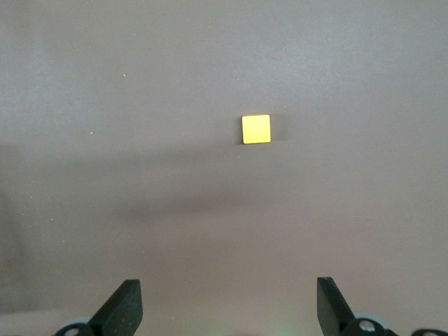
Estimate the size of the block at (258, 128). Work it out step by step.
Real size ≈ 5.4 cm
Edges: (241, 130), (270, 128)
Apparent size = √((270 − 241)² + (130 − 128)²) = 29 px
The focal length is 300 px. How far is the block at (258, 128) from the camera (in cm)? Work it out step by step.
Depth = focal length × real size ÷ apparent size = 300 × 5.4 ÷ 29 = 55.9 cm
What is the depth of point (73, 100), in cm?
58.2
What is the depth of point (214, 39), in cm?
55.0
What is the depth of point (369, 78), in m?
0.56
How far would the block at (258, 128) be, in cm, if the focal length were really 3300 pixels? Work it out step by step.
Depth = focal length × real size ÷ apparent size = 3300 × 5.4 ÷ 29 = 614.5 cm
